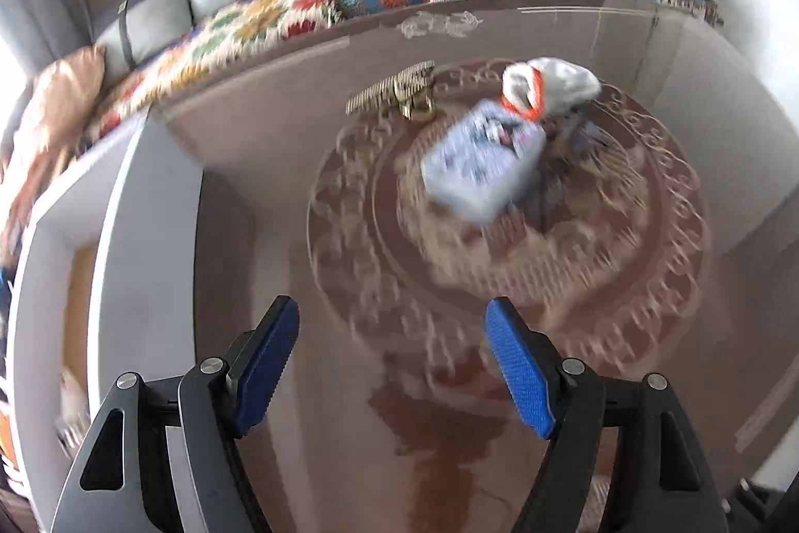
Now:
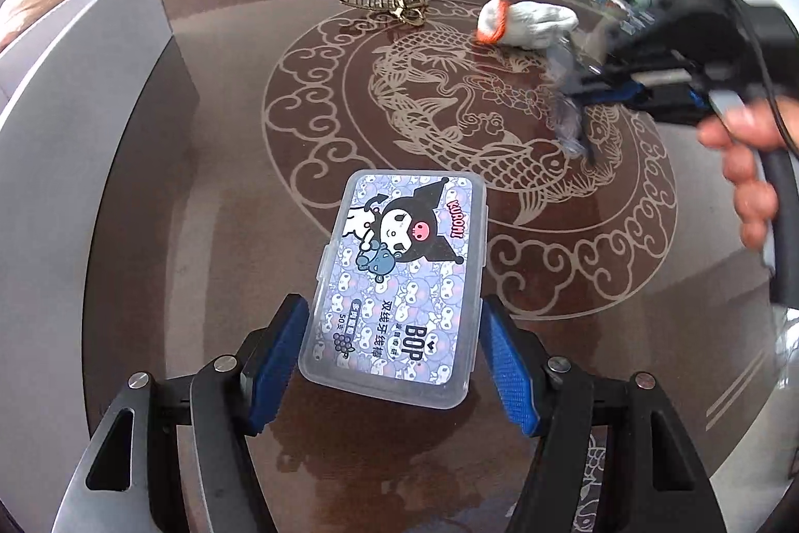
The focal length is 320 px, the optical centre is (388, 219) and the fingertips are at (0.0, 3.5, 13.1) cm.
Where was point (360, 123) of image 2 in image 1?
[396, 255]
